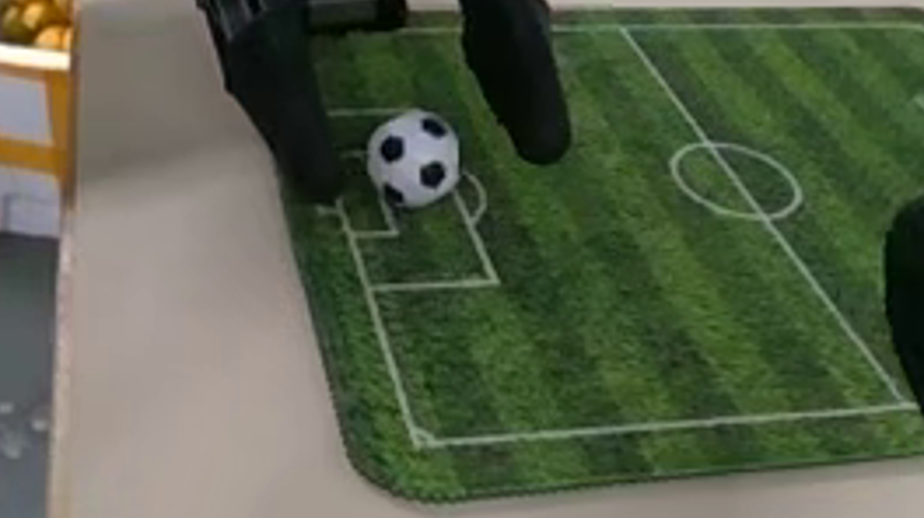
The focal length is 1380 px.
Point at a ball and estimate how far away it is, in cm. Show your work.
Pixel: (414, 159)
Opposite edges: (413, 110), (413, 208)
Size in the image = 208 − 110 = 98 px
True size ≈ 2.3 cm
Distance from the camera = focal length × true size / size in the image = 1380 × 2.3 / 98 = 32.4 cm
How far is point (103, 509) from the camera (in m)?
0.245
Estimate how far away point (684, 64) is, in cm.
40.8
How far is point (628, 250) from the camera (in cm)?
32.3
